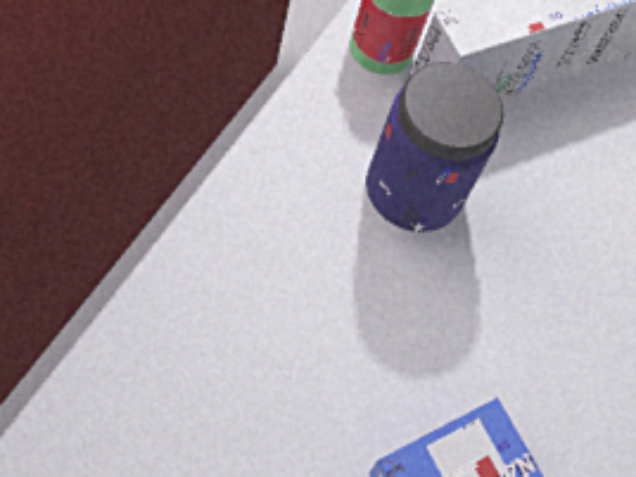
From where the picture was taken, the bottle @ (397, 3) is about 0.757 metres away.
Measured from the camera, the point at (494, 359) is 0.747 metres away.
Seen from the camera, the point at (447, 134) lies at a depth of 0.683 metres.
Relative to the camera, the point at (350, 124) sits at a depth of 0.809 metres.
Measured from the camera, the point at (542, 67) is 0.817 metres away.
The distance from the camera to the point at (319, 366) comes out to 0.729 metres.
The distance from the camera to the point at (264, 440) is 0.704 metres.
